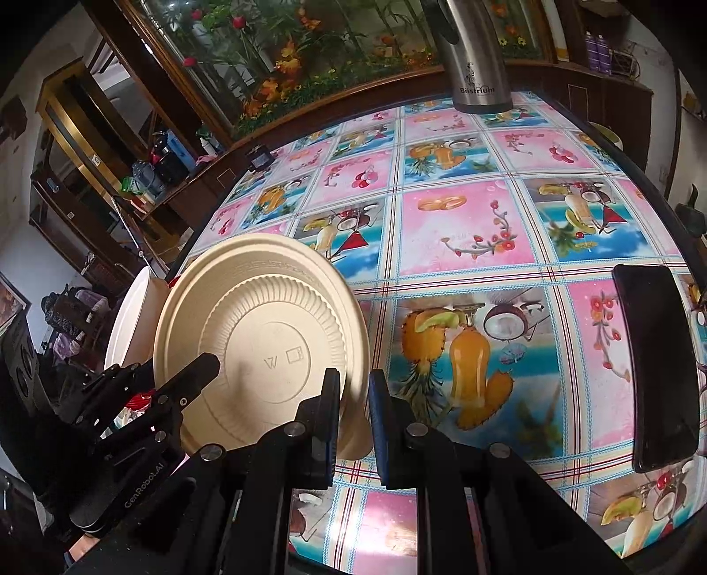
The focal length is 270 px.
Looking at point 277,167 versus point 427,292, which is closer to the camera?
point 427,292

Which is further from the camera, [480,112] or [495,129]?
[480,112]

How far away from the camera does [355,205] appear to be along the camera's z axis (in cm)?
32.7

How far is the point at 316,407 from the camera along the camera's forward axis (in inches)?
3.67

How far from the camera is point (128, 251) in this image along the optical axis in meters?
2.845

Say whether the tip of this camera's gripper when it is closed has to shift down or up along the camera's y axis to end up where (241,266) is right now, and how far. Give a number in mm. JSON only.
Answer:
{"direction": "up", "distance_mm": 62}

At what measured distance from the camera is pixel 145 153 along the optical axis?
143.5cm

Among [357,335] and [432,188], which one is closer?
[357,335]

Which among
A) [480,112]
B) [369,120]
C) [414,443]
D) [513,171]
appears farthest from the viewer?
[369,120]

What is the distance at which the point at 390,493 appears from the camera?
13.9cm

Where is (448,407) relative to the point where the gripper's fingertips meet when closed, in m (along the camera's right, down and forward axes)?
(0.064, 0.030, 0.031)

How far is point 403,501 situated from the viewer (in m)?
0.133

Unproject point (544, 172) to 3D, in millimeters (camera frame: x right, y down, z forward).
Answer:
(235, -159, 234)

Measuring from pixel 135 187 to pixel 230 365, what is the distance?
2.104 metres

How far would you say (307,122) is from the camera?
1148 millimetres

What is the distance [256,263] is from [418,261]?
14.4cm

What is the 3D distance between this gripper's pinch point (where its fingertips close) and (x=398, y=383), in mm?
68

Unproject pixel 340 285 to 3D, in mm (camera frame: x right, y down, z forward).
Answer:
(-4, -9, 130)

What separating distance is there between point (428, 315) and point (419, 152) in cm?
28.4

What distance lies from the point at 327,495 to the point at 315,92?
150.6cm

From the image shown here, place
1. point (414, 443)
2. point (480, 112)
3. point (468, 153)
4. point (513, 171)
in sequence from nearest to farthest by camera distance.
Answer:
point (414, 443) → point (513, 171) → point (468, 153) → point (480, 112)

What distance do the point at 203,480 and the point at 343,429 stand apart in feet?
0.224

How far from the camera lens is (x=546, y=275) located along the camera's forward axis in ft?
0.578

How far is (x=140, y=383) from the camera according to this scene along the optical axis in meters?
0.143

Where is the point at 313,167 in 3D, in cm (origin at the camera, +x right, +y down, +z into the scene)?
(-6.9, -26.3, 46.7)

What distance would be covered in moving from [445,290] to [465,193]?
0.437 feet

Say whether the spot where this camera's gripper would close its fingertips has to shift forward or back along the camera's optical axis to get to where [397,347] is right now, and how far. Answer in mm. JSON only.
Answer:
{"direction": "forward", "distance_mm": 71}
